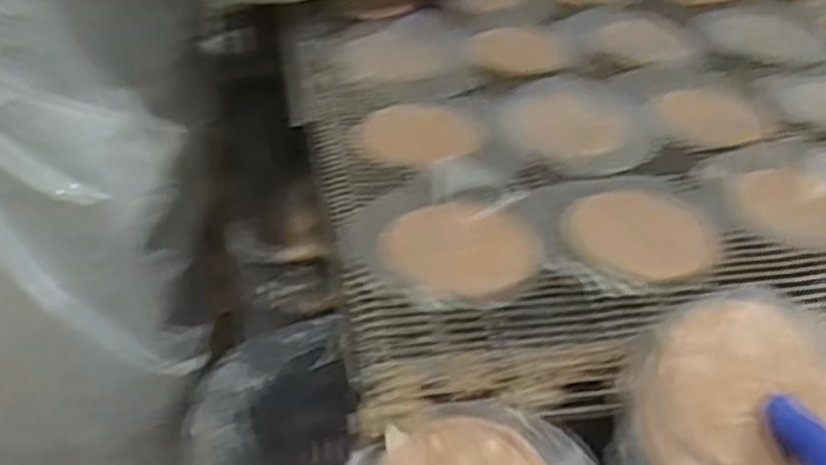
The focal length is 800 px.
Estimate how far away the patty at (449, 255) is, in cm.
46.2
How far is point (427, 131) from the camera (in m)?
0.579
